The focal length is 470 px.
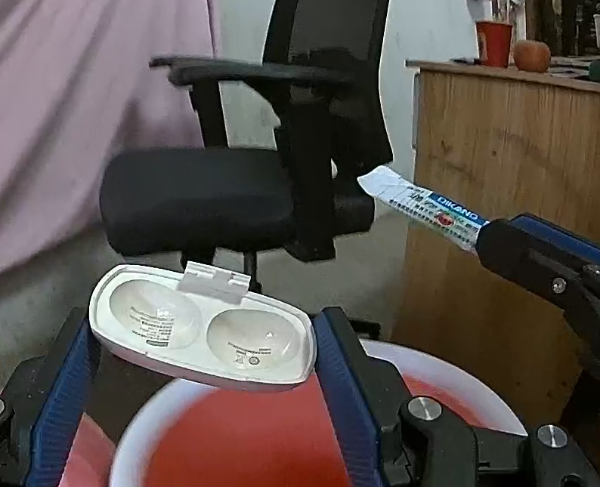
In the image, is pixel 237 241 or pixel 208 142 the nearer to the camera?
pixel 237 241

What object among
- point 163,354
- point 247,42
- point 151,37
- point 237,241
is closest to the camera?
point 163,354

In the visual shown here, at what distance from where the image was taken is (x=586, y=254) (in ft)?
0.488

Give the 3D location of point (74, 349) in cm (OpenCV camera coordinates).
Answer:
(-4.9, 2.5, 9.2)

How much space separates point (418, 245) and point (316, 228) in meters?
0.264

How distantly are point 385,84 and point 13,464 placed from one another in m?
1.962

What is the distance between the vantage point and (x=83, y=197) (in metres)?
0.981

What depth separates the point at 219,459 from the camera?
1.139 ft

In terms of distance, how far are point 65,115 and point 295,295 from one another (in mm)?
815

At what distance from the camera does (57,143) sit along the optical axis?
0.906 meters

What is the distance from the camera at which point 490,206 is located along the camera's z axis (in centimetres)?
69.9

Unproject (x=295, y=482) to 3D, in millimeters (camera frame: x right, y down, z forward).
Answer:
(6, 235, 415)

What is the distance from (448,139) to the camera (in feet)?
2.351

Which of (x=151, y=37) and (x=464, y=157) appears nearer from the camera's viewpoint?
(x=464, y=157)

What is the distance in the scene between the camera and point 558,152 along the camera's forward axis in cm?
59.7

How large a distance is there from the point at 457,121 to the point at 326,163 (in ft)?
0.859

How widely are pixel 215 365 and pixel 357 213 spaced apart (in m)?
0.603

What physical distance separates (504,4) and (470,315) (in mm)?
2881

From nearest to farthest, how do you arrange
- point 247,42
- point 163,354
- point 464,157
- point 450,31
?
point 163,354
point 464,157
point 247,42
point 450,31

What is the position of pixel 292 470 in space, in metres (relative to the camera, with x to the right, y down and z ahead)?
(0.001, 0.215, 0.405)

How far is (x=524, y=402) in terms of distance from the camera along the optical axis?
72.1 centimetres

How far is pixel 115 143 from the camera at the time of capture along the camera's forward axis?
1004 millimetres

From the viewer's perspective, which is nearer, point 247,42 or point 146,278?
point 146,278
